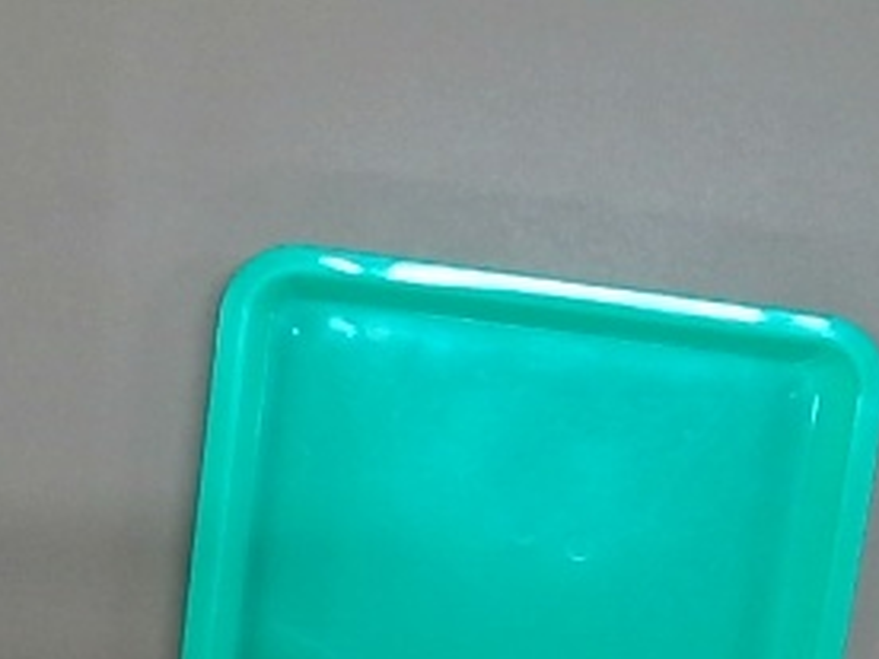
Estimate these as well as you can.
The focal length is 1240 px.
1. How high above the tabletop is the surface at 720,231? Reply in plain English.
It's 0 millimetres up.
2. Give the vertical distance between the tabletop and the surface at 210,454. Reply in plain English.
Its height is 24 millimetres.
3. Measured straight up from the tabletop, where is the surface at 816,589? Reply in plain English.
It's 17 millimetres up.
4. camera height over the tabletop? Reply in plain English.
The camera is at 636 millimetres.
